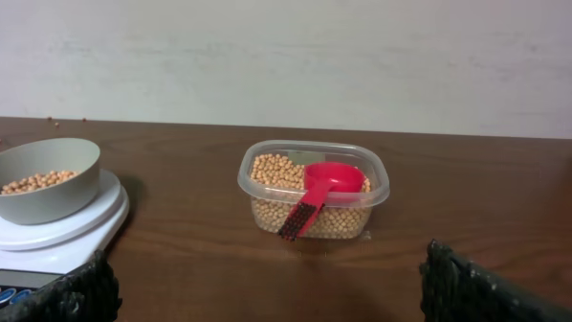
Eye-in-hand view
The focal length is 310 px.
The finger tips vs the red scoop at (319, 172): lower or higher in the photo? lower
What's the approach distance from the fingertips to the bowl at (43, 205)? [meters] 0.175 m
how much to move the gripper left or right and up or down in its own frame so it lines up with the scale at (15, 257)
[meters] left: 0.235 m, then down: 0.124 m
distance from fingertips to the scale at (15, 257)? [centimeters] 30.9 cm
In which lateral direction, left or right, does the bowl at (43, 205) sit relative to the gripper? left
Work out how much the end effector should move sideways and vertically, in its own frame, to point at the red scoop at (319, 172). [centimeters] right: 6.4 cm, then down: 8.2 cm
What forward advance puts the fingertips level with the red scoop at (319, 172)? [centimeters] 25.7 cm
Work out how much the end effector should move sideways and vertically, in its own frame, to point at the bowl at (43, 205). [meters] left: 0.207 m, then down: 0.078 m
